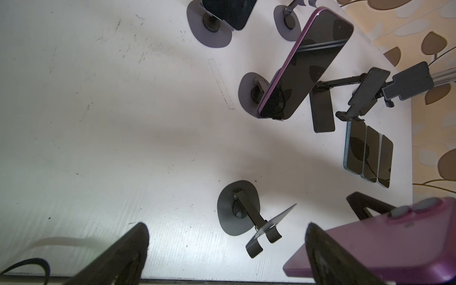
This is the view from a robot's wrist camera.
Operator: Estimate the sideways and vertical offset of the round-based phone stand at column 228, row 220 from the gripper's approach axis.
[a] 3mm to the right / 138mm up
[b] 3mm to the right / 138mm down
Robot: b
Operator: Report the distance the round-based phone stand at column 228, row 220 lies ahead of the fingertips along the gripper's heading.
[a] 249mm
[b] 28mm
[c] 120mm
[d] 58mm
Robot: c
